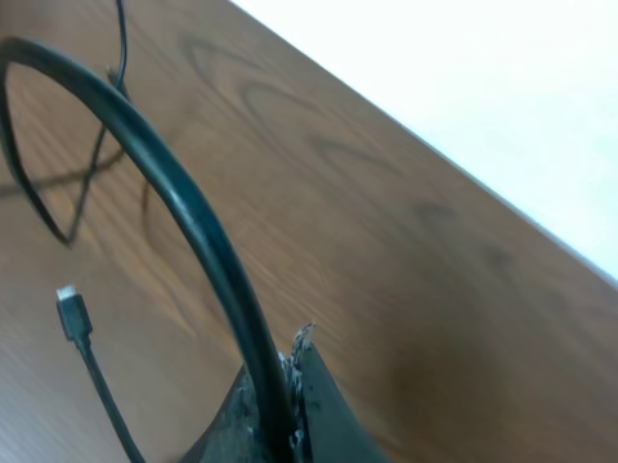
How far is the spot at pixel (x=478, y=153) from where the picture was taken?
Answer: around 0.490m
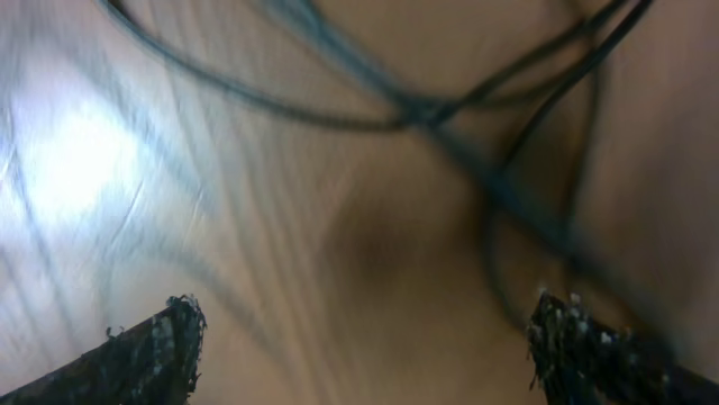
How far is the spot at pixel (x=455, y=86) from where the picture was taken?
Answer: around 0.176m
